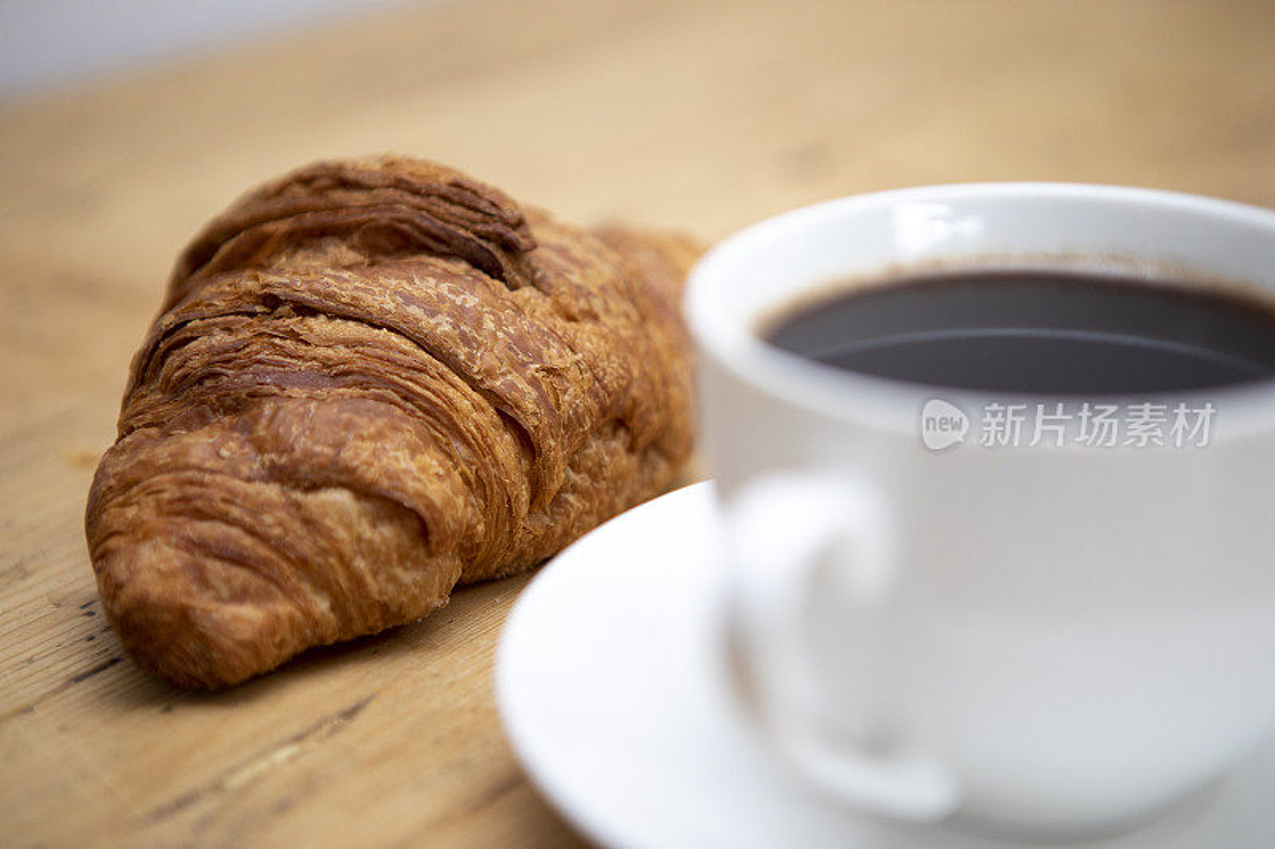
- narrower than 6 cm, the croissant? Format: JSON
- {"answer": false}
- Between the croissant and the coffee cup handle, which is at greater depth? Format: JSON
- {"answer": "croissant"}
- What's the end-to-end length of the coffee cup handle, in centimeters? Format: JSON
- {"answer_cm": 4.5}
